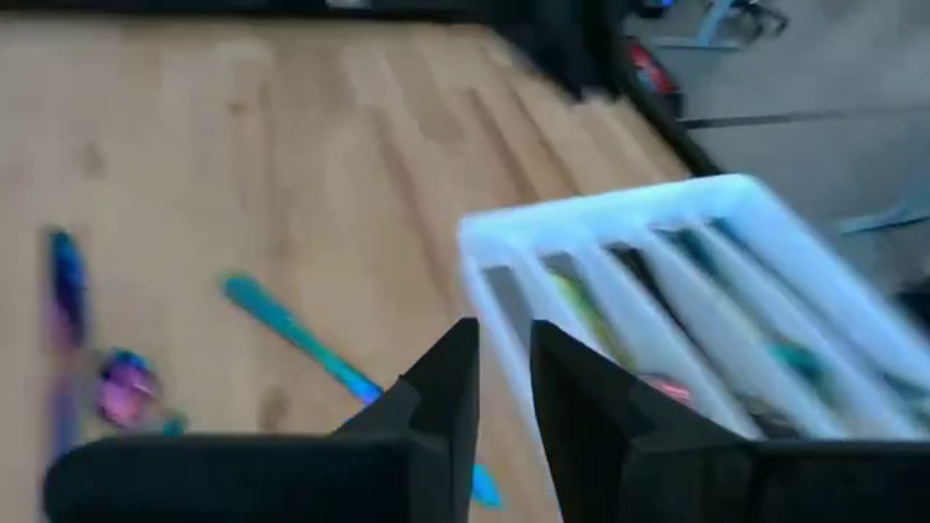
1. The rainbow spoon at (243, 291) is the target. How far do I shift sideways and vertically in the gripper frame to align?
15.8cm left, 7.6cm down
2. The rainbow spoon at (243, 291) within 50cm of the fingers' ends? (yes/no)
yes
